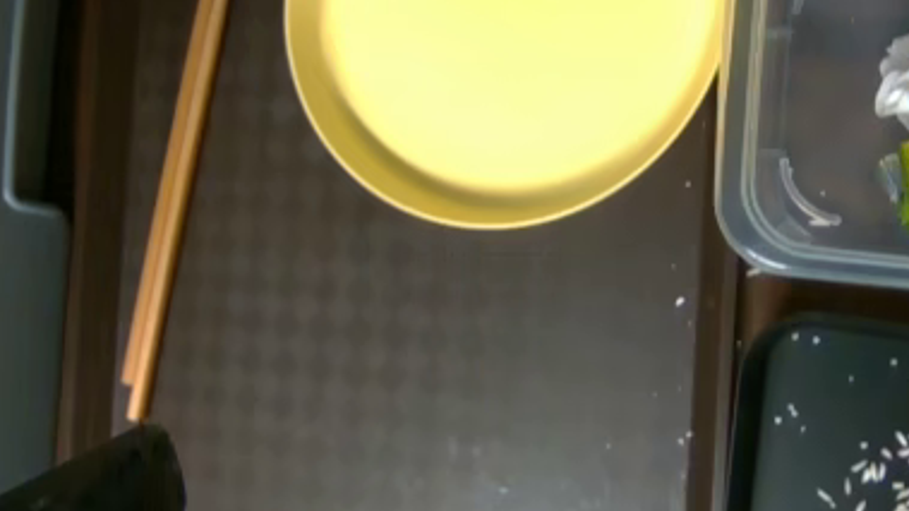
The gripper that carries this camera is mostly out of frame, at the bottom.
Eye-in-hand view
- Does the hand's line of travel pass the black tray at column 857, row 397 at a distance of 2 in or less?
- No
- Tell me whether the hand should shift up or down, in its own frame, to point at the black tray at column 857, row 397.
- Down.
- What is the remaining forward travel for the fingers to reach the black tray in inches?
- About 6.3 in.
